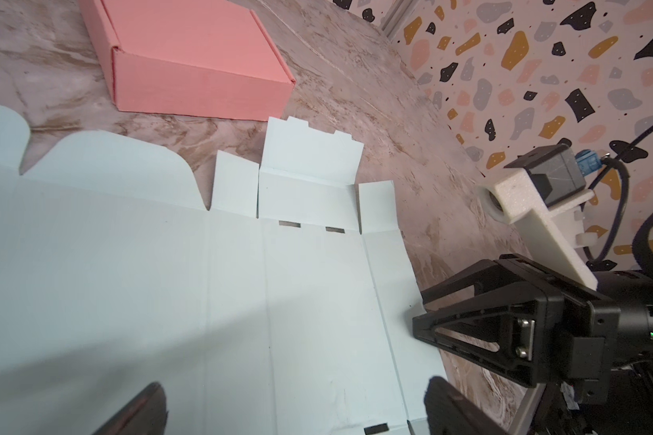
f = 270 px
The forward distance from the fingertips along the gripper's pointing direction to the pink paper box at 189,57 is 173 mm.
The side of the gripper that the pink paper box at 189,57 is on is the left.
